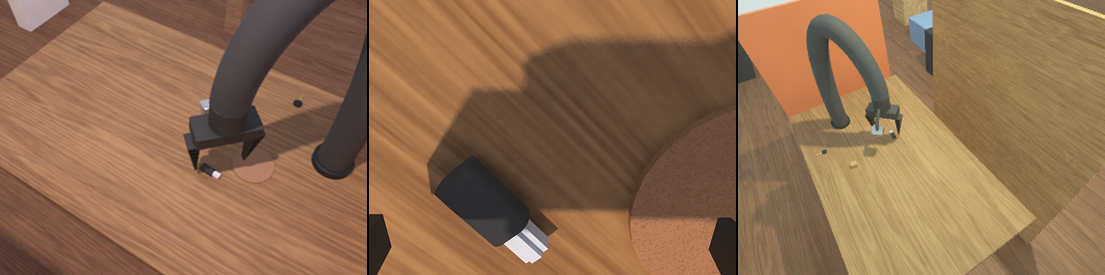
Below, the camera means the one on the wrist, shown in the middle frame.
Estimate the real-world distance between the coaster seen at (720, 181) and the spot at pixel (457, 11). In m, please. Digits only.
0.111
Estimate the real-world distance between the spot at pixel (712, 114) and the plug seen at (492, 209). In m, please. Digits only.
0.085
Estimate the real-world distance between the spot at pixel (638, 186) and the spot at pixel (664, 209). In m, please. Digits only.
0.015
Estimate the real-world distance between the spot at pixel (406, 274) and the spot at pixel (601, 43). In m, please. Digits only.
0.130
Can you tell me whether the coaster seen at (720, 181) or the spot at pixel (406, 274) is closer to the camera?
coaster seen at (720, 181)
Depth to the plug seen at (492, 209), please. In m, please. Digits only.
0.114
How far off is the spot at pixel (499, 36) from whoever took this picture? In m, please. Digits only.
0.104
